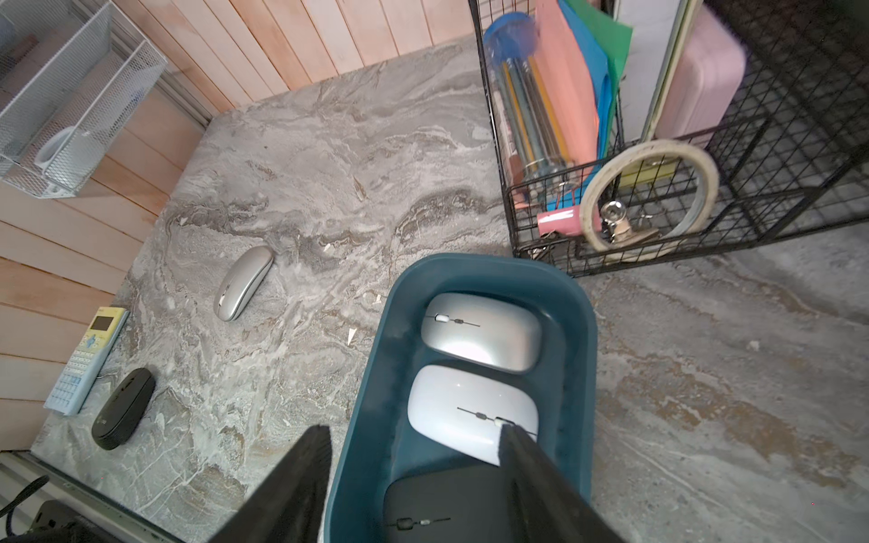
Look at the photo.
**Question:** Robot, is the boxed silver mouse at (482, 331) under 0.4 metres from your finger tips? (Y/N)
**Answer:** Y

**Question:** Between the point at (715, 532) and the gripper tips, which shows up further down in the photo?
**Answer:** the point at (715, 532)

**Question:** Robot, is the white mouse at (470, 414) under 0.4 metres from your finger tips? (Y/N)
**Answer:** Y

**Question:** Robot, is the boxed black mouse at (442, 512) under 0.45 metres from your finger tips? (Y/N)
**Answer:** Y

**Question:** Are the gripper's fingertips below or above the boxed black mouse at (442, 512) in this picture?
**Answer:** above

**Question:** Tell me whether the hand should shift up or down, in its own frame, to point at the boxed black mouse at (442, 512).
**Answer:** down

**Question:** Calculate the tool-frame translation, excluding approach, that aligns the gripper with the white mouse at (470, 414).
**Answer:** 0.042 metres to the right, 0.121 metres down

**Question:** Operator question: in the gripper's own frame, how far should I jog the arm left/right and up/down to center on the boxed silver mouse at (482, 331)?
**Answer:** 0.056 metres to the right, 0.079 metres down

